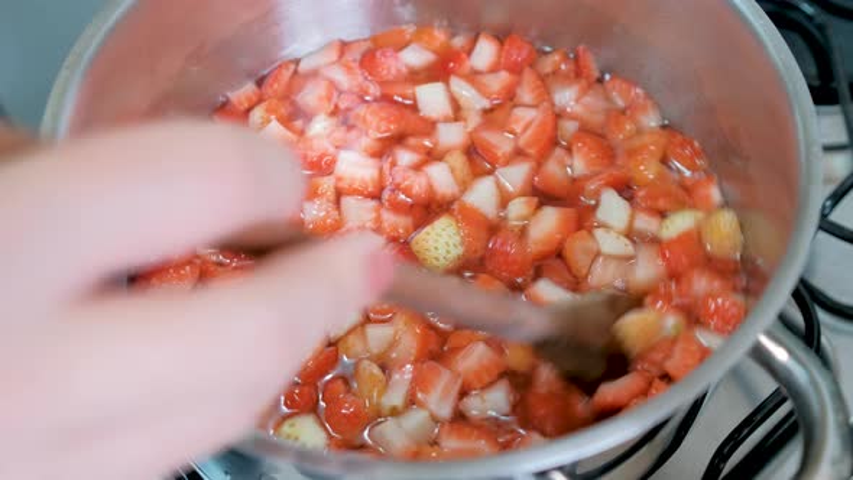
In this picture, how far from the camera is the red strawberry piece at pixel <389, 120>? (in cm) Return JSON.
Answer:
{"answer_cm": 41.2}
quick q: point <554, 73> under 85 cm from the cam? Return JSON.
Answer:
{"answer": true}
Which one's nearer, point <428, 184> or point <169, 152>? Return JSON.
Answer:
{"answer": "point <169, 152>"}
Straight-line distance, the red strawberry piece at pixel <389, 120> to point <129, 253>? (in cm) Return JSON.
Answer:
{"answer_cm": 21.3}
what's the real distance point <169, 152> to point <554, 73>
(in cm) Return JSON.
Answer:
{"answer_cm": 23.2}
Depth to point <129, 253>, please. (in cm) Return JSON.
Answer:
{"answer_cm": 20.6}
